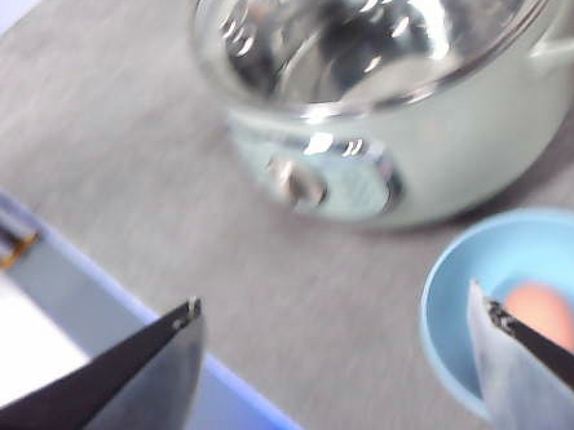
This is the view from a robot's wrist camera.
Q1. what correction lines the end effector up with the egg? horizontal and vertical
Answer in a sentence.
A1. It needs 10.8 cm right and 10.0 cm down.

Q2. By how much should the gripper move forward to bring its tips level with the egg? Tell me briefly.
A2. About 15.5 cm, forward only.

